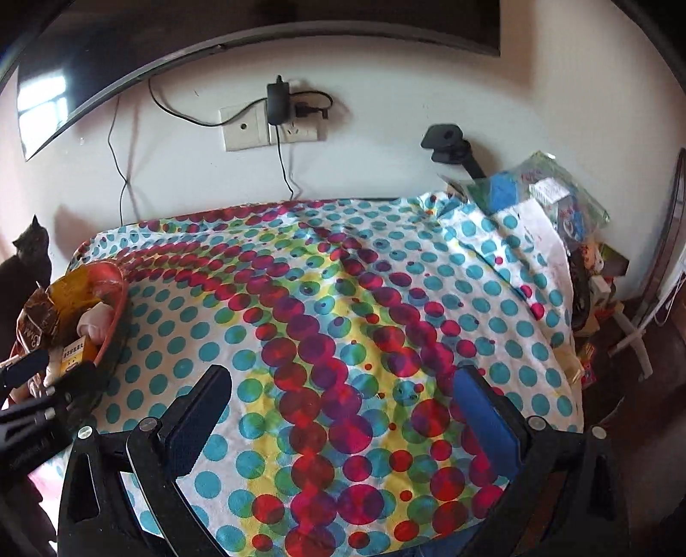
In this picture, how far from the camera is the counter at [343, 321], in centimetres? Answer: Roughly 27.0 centimetres.
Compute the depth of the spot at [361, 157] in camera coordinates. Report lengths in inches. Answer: Roughly 17.3 inches from the viewpoint.
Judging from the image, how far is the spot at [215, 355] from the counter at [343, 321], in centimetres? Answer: Best guess: 13.7 centimetres.
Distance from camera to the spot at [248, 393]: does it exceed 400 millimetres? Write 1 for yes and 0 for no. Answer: 0
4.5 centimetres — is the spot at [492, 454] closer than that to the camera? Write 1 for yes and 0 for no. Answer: 0
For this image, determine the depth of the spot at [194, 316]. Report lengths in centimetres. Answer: About 27.9 centimetres.
